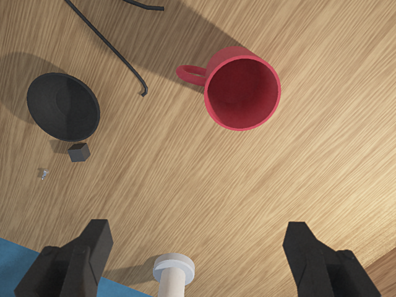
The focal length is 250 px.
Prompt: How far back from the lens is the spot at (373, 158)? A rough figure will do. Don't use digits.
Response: Forty-one centimetres.

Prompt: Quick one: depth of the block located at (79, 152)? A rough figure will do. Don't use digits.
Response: Thirty-nine centimetres.

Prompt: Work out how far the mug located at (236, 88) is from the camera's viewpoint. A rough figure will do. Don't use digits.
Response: Thirty-six centimetres.

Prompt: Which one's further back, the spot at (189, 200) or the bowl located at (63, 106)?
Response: The spot at (189, 200).

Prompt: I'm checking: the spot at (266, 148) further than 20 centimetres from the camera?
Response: Yes.

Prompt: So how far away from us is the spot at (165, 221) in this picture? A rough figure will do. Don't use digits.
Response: Forty-nine centimetres.

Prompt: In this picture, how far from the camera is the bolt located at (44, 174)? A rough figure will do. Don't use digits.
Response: Forty-four centimetres.

